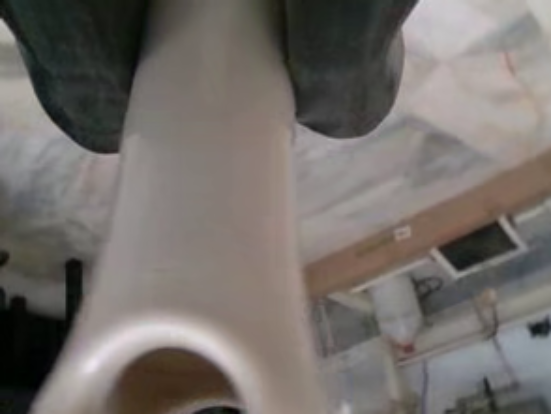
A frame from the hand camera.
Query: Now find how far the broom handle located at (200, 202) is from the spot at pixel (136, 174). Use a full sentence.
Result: Taking depth into account, the spot at pixel (136, 174) and the broom handle located at (200, 202) are 0.9 cm apart.
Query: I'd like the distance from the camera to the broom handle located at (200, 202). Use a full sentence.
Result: The distance from the camera to the broom handle located at (200, 202) is 6.7 cm.
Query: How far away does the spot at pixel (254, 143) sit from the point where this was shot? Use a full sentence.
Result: From the lens, the spot at pixel (254, 143) is about 7.3 cm away.
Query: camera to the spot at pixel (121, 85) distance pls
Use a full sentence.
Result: In this image, the depth of the spot at pixel (121, 85) is roughly 8.3 cm.
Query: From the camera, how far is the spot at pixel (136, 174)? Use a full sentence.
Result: The image puts the spot at pixel (136, 174) at a depth of 7.2 cm.
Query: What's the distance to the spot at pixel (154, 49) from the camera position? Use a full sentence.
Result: Seen from the camera, the spot at pixel (154, 49) lies at a depth of 8.0 cm.
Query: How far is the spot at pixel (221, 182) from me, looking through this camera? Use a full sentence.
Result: The camera sees the spot at pixel (221, 182) at a depth of 6.8 cm.
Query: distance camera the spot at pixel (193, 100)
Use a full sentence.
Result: The spot at pixel (193, 100) lies at roughly 7.4 cm from the camera.
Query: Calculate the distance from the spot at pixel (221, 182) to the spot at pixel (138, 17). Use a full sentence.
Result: The segment joining the spot at pixel (221, 182) and the spot at pixel (138, 17) has a length of 2.9 cm.
